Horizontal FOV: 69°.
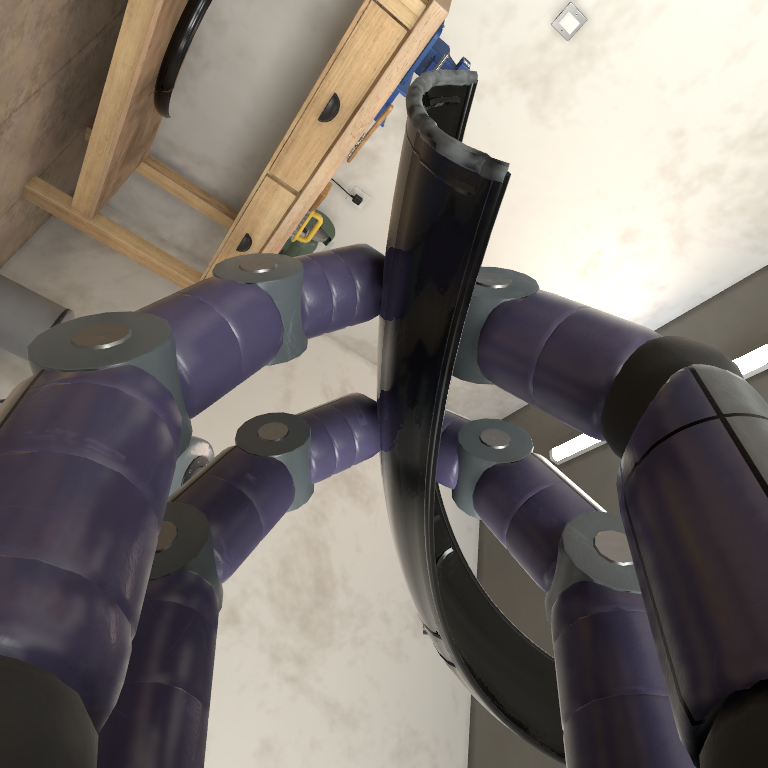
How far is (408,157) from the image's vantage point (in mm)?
105

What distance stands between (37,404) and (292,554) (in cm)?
256.4

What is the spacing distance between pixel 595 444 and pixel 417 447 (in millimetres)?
2852

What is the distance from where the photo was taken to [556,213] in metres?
2.445

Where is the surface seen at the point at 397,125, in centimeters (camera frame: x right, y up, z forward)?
(5.5, 105.2, 226.0)

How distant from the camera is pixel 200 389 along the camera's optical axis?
9.6cm

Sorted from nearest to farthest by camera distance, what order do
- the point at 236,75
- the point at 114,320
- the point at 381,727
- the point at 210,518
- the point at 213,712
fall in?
the point at 114,320 → the point at 210,518 → the point at 213,712 → the point at 236,75 → the point at 381,727

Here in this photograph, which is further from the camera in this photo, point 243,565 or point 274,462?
point 243,565

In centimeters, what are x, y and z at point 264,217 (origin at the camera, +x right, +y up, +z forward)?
(-43.5, 60.5, 201.9)

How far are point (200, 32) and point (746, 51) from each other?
6.403 feet

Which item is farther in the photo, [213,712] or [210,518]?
[213,712]

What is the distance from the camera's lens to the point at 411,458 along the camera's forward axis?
0.458 ft

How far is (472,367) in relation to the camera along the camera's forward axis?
11.5 centimetres

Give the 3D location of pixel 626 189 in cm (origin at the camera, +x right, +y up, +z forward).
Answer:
(101.1, 81.1, 231.4)

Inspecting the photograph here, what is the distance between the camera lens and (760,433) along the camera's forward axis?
66 millimetres

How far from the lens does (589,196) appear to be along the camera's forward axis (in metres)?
2.362

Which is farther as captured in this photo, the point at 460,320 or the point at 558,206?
the point at 558,206

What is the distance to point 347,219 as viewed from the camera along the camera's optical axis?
2635mm

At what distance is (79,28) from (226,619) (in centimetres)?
214.4

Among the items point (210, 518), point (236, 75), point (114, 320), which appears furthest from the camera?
point (236, 75)

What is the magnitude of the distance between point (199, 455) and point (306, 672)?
6.932 feet

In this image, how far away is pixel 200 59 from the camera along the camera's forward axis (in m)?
2.184

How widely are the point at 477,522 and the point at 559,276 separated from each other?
4.870ft
